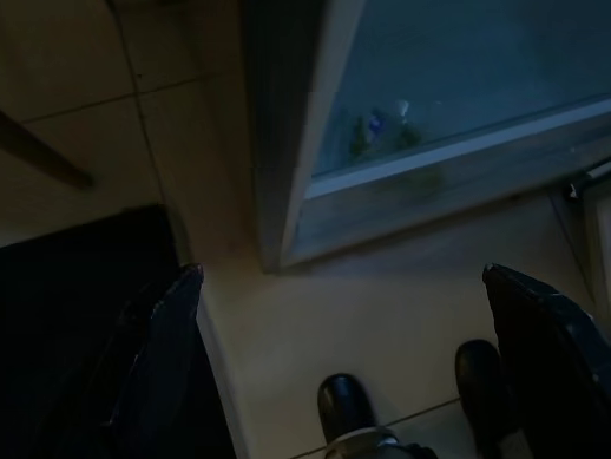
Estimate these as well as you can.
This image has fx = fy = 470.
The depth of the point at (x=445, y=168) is 17.9 inches.
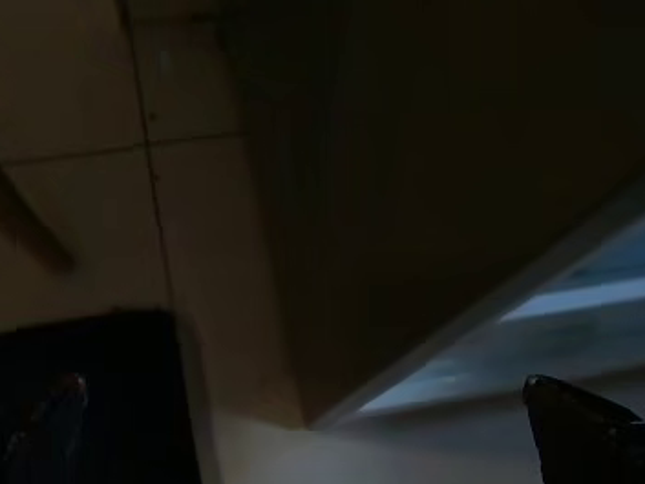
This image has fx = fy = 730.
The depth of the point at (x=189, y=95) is 31.7 inches.
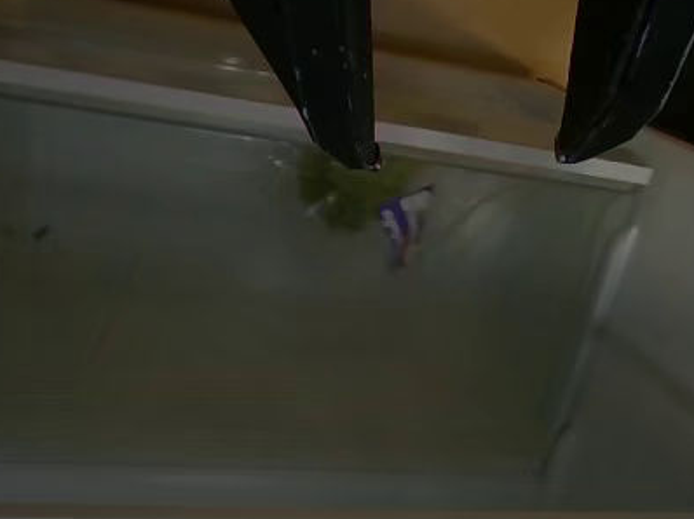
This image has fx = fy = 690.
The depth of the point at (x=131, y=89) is 15.5 inches.
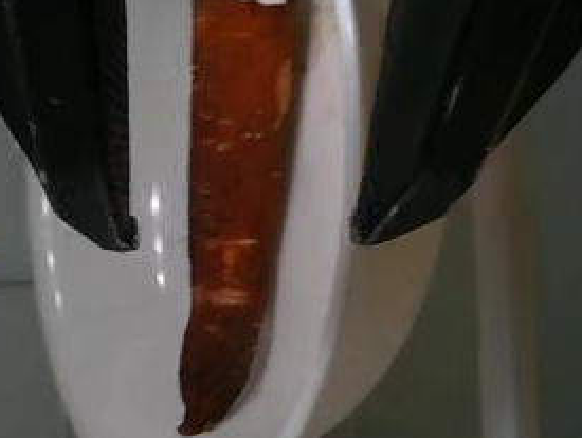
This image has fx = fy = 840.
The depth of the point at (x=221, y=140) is 8.2 inches.
